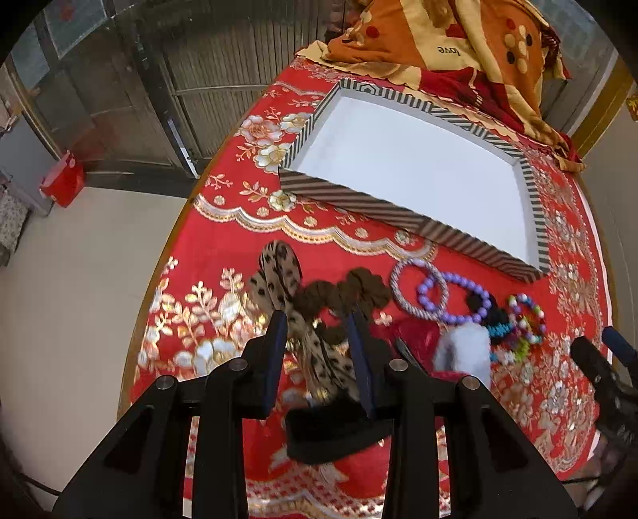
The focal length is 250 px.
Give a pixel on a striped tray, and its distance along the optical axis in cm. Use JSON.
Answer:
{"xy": [383, 200], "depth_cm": 20.8}

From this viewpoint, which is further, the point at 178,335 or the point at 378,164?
the point at 378,164

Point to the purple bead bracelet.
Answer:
(455, 296)

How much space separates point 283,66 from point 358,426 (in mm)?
923

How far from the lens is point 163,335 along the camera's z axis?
0.188m

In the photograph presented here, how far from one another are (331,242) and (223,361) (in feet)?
0.485

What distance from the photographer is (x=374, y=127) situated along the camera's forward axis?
30.2 centimetres

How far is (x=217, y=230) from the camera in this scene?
0.763 ft

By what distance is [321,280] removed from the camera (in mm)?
202

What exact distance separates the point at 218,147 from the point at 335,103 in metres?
0.971

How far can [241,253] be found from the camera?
0.745 feet

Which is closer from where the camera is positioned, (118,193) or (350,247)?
(350,247)

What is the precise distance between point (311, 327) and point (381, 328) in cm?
5.7

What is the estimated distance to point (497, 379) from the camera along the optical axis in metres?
0.182

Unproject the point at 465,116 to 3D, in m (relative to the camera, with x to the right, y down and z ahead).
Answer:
(0.288, -0.277, 0.346)

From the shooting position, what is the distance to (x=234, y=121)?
902 mm

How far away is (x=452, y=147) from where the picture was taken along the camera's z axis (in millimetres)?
297

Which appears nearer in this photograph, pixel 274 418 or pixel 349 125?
pixel 274 418

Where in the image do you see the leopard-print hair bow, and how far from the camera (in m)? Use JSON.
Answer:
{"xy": [300, 321], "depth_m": 0.185}

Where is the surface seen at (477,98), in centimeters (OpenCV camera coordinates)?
(33.5, -33.7, 34.3)

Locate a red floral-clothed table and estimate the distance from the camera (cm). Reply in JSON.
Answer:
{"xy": [223, 240], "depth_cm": 23.1}

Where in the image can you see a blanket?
[459,44]
